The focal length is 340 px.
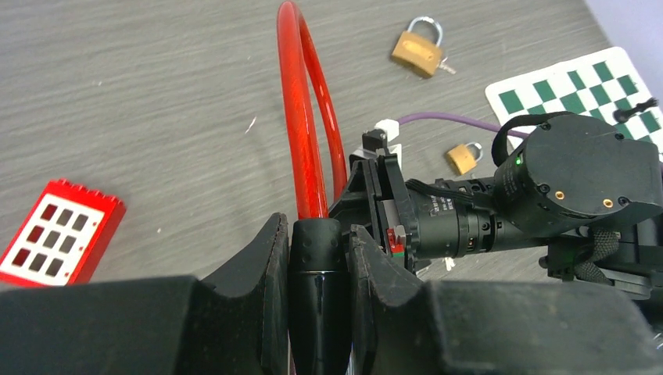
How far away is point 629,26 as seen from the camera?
61.6cm

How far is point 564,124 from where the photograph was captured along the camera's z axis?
0.18 metres

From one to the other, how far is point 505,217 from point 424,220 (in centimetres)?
5.1

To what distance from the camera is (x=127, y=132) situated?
1.247ft

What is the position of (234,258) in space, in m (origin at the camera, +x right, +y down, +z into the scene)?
(-0.029, 0.021, 0.099)

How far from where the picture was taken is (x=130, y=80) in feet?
1.30

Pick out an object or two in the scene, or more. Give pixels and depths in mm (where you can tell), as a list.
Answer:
- red cable [301,116]
- red brick [59,234]: 311 mm
- smaller brass padlock [465,157]: 462 mm

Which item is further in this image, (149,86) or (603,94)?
(603,94)

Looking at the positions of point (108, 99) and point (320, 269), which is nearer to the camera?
point (320, 269)

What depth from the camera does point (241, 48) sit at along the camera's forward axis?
44.0 cm

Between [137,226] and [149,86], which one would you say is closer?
[137,226]

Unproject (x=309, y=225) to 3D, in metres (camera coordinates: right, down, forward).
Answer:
(-0.008, 0.013, 0.123)

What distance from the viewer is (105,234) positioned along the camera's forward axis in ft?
1.09

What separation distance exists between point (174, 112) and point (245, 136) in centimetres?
8.6

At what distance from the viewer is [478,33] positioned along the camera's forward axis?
1.793ft

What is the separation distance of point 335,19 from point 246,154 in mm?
244

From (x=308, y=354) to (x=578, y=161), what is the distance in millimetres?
161

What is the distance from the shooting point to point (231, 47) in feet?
1.44
